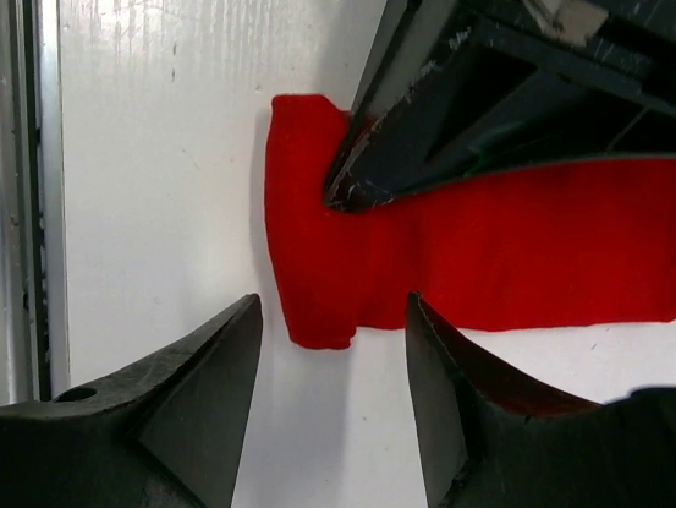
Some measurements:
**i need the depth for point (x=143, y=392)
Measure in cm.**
About 7.8 cm

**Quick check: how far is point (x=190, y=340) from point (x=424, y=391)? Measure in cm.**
About 5.4 cm

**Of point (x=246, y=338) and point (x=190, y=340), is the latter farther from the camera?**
No

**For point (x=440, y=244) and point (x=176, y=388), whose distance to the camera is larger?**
Point (x=440, y=244)

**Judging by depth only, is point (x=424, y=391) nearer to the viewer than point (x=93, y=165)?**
Yes

